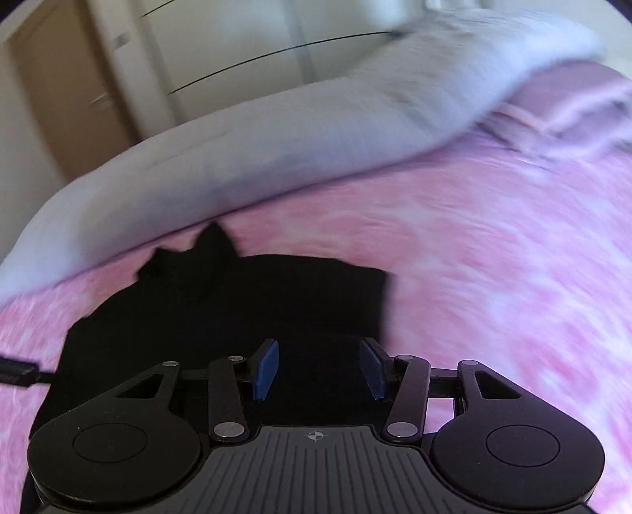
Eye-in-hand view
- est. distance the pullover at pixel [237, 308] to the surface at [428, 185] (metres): 0.320
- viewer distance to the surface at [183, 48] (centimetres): 115.3
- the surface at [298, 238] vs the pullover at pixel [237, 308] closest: pullover at pixel [237, 308]
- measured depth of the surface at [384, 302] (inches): 11.3
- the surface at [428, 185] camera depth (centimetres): 40.6
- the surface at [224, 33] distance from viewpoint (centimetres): 113.8
